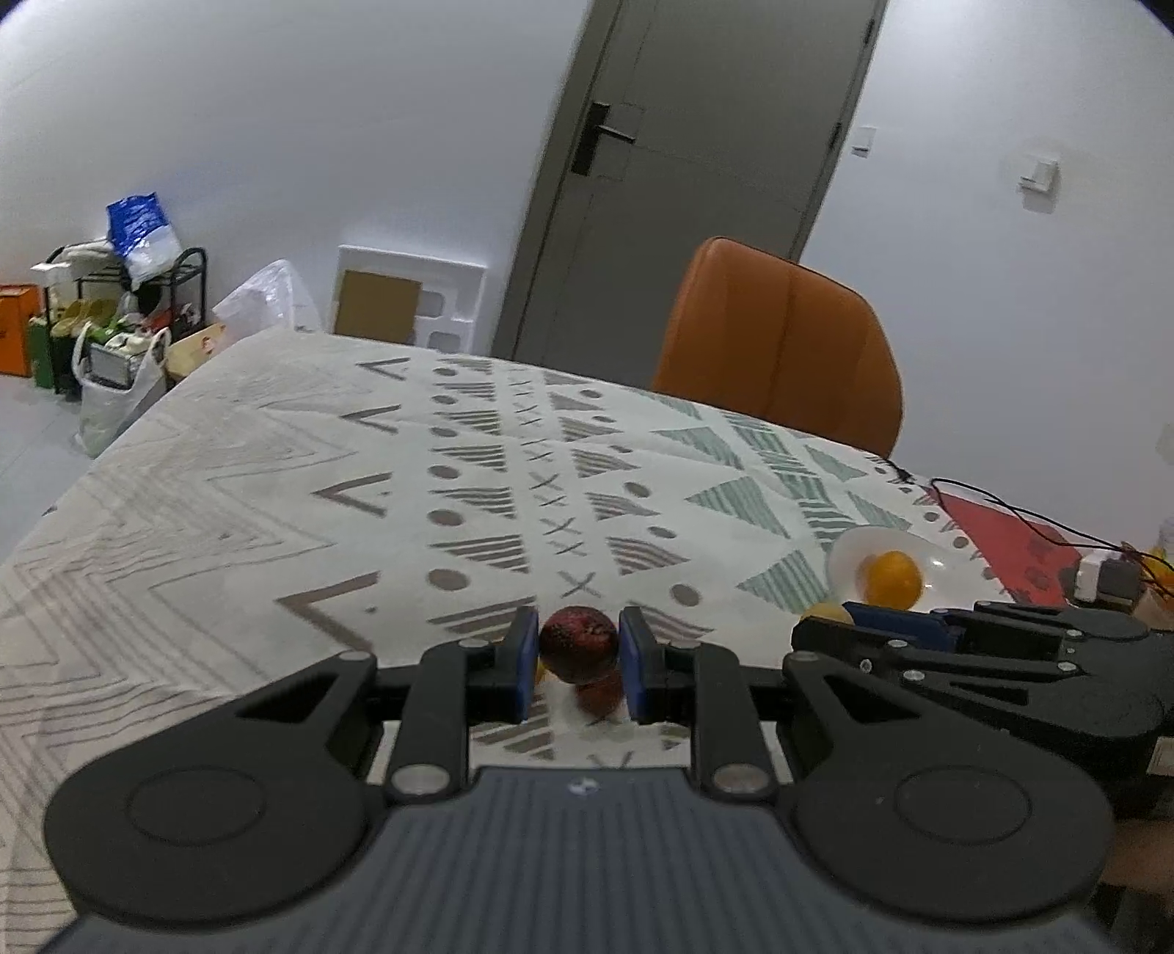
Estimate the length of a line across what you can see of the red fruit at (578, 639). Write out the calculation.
Physical size: about 2.2 cm
Endpoints: (578, 606), (578, 684)
Size in pixels = 684 - 606 = 78 px
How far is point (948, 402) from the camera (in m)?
1.015
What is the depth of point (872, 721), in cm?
7.5
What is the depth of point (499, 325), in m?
1.626
